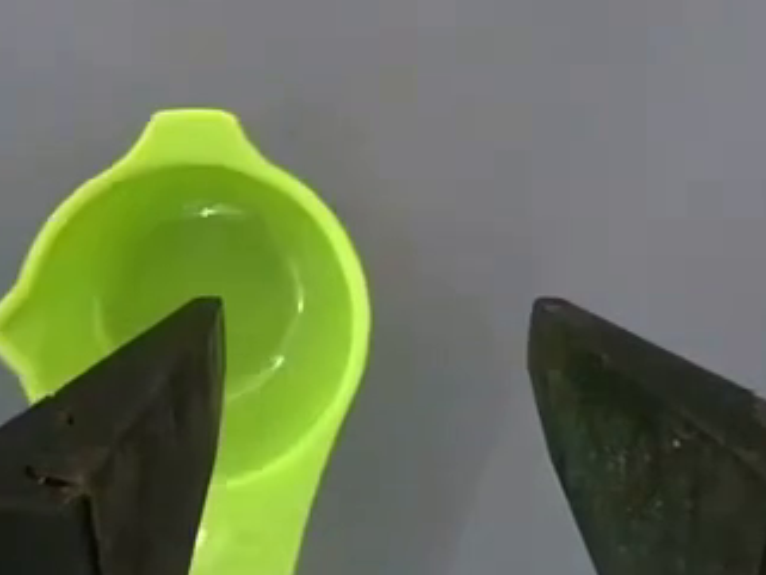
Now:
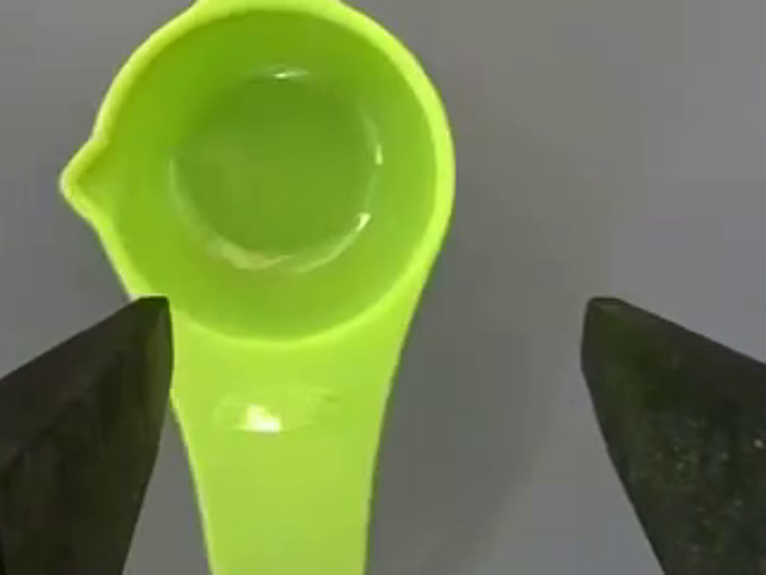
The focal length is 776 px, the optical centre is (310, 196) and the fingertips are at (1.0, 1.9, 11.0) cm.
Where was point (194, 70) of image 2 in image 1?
[120, 214]
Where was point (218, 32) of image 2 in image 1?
[143, 183]
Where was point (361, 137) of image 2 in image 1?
[282, 272]
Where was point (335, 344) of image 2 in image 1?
[250, 487]
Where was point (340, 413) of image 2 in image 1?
[257, 555]
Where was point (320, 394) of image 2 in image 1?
[240, 538]
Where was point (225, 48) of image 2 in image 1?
[151, 194]
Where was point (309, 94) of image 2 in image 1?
[232, 230]
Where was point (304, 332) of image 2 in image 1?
[226, 476]
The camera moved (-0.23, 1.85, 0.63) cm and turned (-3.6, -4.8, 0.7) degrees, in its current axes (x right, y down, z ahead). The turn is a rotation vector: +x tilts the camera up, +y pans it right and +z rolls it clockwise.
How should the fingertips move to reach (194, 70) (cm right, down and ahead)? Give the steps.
In image 1: (120, 214)
Lens distortion: small
Corrected for the turn = (120, 214) rotated by (3.6, 4.8, -0.7) degrees = (188, 167)
Shift in y = 167 - 70 = 97 px
Pixels from centre = 167 - 196 = -29 px
Depth = (focal length × move down - pixels from centre × move ahead) / shift = (776 × 1.85 - (-29) × 0.63) / 97 = (1435.6 - (-18.27)) / 97 = 1453.87 / 97 = 15.0 cm
Right of the camera = (x - centre x) × depth / focal length = (194 - 310) × 15.0 / 776 = -2.2 cm
Down from the camera = (y - centre y) × depth / focal length = (70 - 196) × 15.0 / 776 = -2.4 cm
From the fingertips = (right, down, depth) - fingertips = (-2.2, -2.4, 15.0) - (1.0, 1.9, 11.0) = (-3.2, -4.3, 4.0) cm
Between the fingers? no
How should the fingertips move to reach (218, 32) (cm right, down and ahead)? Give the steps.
In image 1: (143, 183)
Lens distortion: small
Corrected for the turn = (143, 183) rotated by (3.6, 4.8, -0.7) degrees = (209, 136)
Shift in y = 136 - 32 = 104 px
Pixels from centre = 136 - 196 = -60 px
Depth = (focal length × move down - pixels from centre × move ahead) / shift = (776 × 1.85 - (-60) × 0.63) / 104 = (1435.6 - (-37.8)) / 104 = 1473.4 / 104 = 14.2 cm
Right of the camera = (x - centre x) × depth / focal length = (218 - 310) × 14.2 / 776 = -1.7 cm
Down from the camera = (y - centre y) × depth / focal length = (32 - 196) × 14.2 / 776 = -3.0 cm
From the fingertips = (right, down, depth) - fingertips = (-1.7, -3.0, 14.2) - (1.0, 1.9, 11.0) = (-2.7, -4.9, 3.2) cm
Between the fingers? no
